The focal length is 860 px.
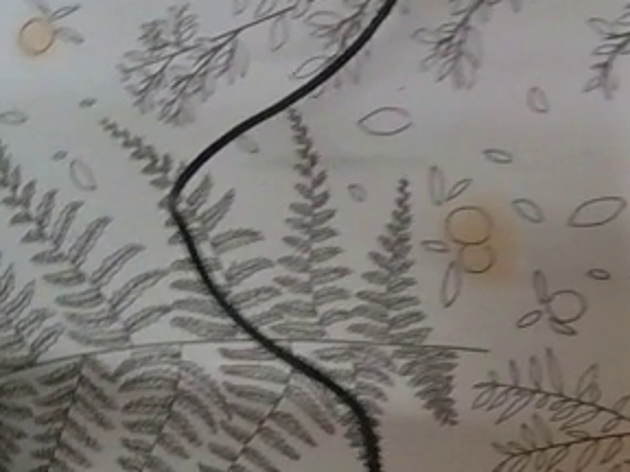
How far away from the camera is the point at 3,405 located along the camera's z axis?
204 mm

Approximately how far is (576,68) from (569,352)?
0.054m

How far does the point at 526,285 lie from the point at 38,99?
0.115 meters

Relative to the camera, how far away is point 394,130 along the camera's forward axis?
0.558 ft

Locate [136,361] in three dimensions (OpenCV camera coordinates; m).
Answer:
(-0.038, 0.027, 0.192)

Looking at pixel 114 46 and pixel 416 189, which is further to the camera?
pixel 114 46

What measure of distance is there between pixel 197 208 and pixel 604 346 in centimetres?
8.8

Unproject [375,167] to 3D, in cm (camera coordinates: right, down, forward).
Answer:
(1.2, -1.4, 17.2)

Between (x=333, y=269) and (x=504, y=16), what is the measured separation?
0.061m

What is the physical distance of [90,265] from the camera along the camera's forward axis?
0.194 meters

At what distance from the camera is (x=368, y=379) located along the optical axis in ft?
0.572

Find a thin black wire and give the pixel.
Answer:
[270,112]

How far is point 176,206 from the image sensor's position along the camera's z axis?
0.613 feet

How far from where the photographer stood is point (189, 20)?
0.603ft

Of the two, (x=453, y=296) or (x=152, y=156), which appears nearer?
(x=453, y=296)

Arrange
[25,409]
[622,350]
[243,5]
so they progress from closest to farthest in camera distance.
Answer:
[622,350]
[243,5]
[25,409]

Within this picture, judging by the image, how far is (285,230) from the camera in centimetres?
17.9

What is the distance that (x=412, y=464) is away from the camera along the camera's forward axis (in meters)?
0.172
